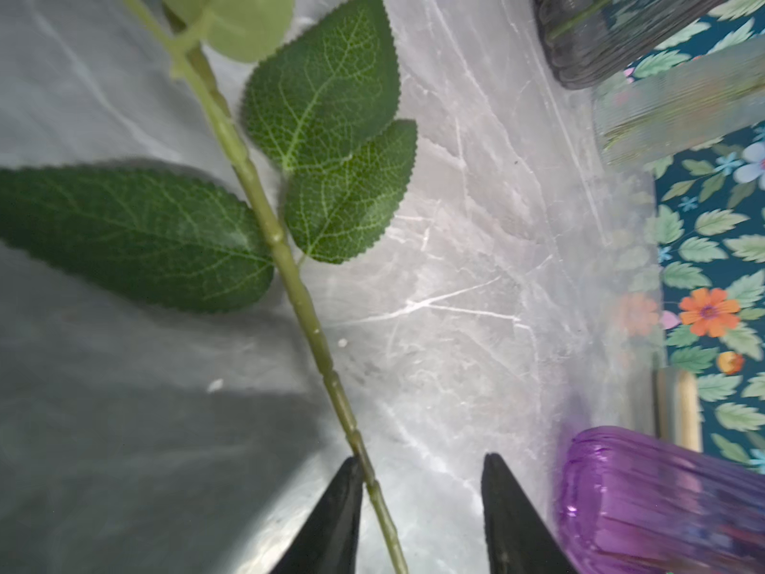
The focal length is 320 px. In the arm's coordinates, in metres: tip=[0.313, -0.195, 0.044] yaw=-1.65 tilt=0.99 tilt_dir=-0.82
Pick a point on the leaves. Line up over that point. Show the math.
Leaves: pixel (322, 99)
Where the gripper would land: (359, 454)
Gap right in the picture ≈ -0.033 m
Gap up in the picture ≈ 0.105 m
Picture right, in the arm's axes = (cos(yaw), sin(yaw)) = (cos(-1.65), sin(-1.65)) = (-0.079, -0.997)
Picture up, in the arm's axes = (-sin(yaw), cos(yaw)) = (0.997, -0.079)
Move = gap right * picture right + gap up * picture up = -0.033 * (-0.079, -0.997) + 0.105 * (0.997, -0.079) = (0.107, 0.025) m
Target = tip + move = (0.313, -0.195) + (0.107, 0.025) = (0.420, -0.170) m
Distance to move = sqrt(0.107^2 + 0.025^2) = 0.110 m
Lined up before the move (within 0.02 m)? 0.110 >= 0.02, so no
